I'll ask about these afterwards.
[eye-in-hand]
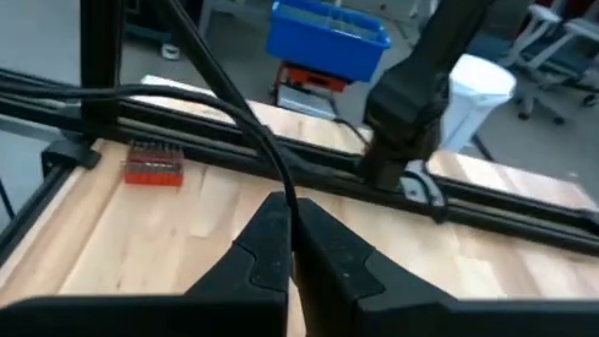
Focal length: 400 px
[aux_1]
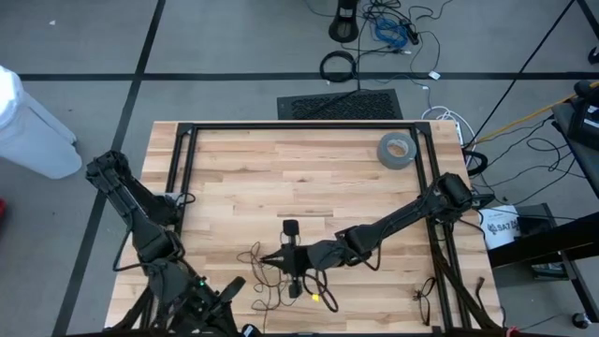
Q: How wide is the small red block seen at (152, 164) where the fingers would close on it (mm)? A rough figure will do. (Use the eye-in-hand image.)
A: Approximately 63 mm.
